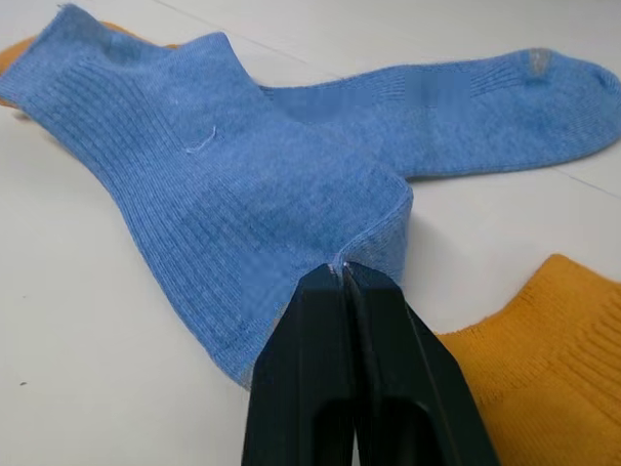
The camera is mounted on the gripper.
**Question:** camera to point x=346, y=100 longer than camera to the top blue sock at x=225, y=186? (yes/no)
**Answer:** Yes

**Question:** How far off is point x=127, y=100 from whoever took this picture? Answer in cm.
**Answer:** 16.4

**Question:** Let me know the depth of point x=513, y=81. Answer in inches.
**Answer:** 7.9

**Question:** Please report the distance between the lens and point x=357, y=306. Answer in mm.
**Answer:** 76

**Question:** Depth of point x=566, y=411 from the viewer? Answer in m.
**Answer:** 0.098

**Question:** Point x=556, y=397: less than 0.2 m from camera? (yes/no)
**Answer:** Yes

